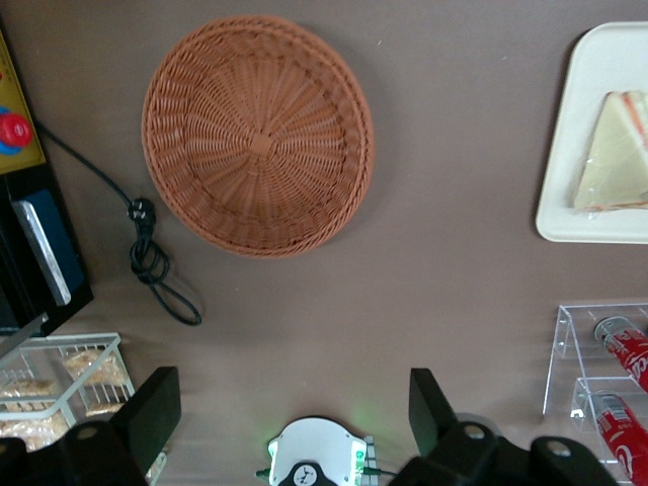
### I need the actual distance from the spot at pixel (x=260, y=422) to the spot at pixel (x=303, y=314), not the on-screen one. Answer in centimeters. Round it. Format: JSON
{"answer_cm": 27}

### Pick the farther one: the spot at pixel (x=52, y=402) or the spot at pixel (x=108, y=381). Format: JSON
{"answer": "spot at pixel (x=108, y=381)"}

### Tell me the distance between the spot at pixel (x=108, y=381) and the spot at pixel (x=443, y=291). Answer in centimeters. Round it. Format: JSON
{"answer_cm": 59}

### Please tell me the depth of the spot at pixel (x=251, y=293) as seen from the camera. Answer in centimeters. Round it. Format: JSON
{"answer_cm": 63}

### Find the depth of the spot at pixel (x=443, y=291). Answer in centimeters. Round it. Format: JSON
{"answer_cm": 60}

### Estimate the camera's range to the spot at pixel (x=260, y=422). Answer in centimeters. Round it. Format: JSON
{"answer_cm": 75}

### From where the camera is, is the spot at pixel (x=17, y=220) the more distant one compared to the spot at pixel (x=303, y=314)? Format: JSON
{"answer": false}

